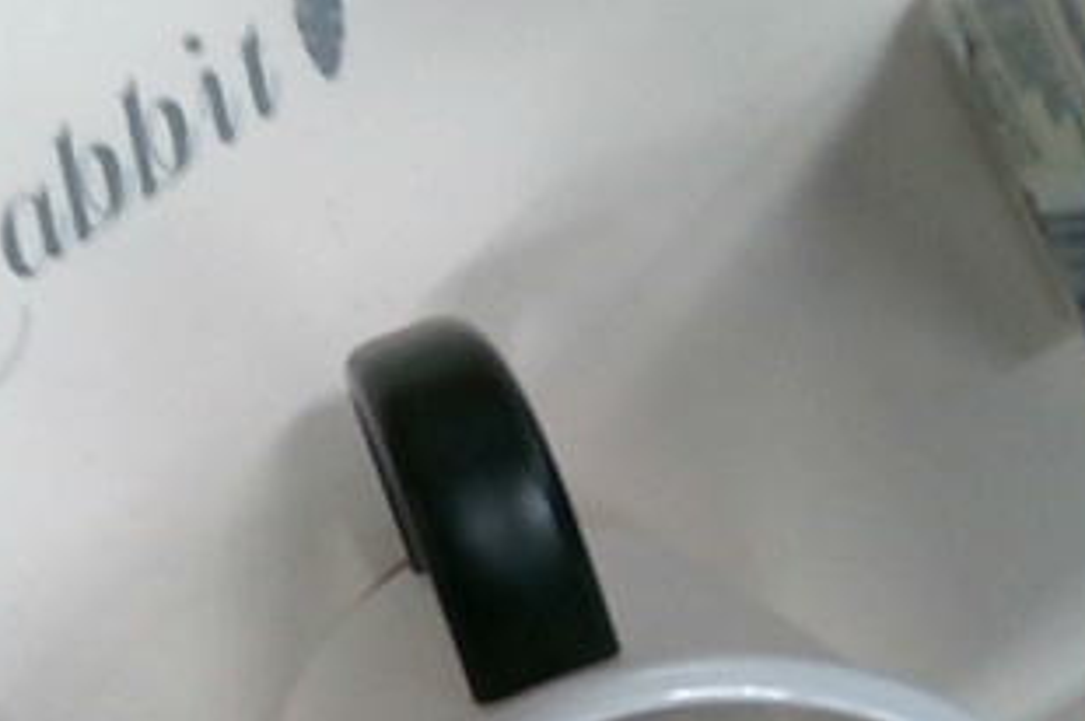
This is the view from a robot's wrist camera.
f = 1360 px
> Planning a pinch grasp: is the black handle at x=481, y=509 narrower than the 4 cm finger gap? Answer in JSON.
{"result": true}
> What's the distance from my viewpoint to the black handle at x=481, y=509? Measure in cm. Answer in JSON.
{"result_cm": 13.1}
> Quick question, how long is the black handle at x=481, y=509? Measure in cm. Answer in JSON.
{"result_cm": 4.0}
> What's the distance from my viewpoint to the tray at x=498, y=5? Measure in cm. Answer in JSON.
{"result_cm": 19.3}
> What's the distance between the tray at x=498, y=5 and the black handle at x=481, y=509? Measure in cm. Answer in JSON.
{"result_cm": 9.7}
